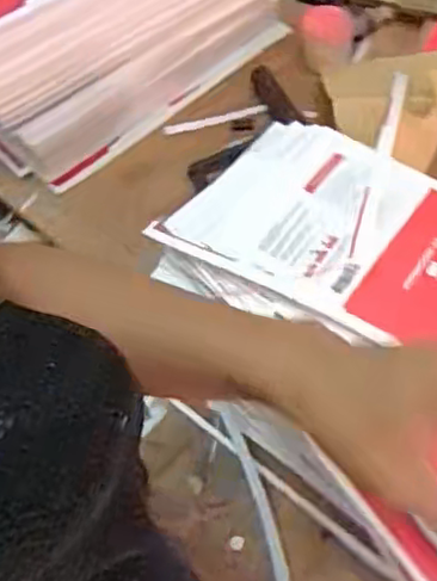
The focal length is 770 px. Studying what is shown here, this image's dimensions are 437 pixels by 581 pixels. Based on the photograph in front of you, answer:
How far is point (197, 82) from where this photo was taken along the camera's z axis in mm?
1041

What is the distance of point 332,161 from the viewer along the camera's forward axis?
704mm

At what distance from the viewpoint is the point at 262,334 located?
0.377m

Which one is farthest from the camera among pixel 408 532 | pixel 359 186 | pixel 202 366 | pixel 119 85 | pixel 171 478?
pixel 119 85

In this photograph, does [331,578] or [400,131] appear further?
[400,131]

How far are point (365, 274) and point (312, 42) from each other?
53.3 centimetres

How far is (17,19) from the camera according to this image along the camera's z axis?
82.6 cm

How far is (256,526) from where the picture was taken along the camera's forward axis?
2.492 feet

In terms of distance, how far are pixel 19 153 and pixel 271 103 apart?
33.7 centimetres

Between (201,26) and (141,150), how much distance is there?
0.176m

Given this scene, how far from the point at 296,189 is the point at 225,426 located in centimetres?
26.9

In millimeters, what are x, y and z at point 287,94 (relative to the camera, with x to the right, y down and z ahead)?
(93, -265, 1015)

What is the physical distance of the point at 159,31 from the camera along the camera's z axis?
918 mm

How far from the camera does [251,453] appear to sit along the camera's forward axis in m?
0.796

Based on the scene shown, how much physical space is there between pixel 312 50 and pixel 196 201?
1.472ft

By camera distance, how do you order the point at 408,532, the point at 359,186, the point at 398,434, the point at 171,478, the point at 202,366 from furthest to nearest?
the point at 171,478
the point at 359,186
the point at 408,532
the point at 202,366
the point at 398,434

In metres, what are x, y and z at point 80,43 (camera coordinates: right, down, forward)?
(-0.159, -0.286, 0.877)

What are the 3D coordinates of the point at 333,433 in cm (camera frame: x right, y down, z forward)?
(5.0, 6.0, 33.3)

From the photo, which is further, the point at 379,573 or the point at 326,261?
the point at 379,573

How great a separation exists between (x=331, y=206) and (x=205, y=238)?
115 mm

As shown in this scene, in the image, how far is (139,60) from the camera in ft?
3.051

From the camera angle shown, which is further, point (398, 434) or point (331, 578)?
point (331, 578)

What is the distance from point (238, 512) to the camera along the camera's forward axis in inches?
30.23
